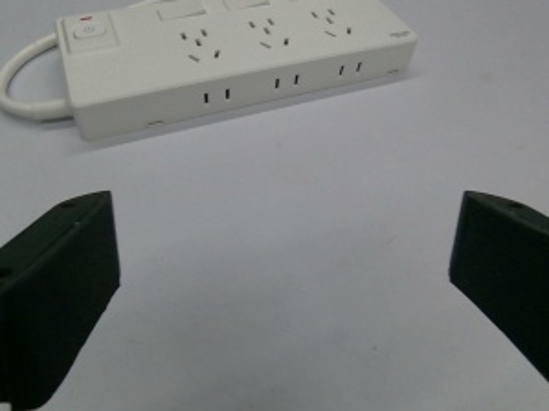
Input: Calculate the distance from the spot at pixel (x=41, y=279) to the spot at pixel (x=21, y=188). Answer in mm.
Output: 152 mm.
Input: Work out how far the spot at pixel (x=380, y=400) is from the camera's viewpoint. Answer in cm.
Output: 15.1 cm.
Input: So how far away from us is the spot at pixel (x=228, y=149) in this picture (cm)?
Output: 21.8 cm.
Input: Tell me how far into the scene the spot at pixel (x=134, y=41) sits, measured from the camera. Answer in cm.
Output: 22.9 cm.
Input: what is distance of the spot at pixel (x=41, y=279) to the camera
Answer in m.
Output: 0.067 m.
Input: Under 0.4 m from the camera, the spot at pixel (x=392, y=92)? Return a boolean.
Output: True
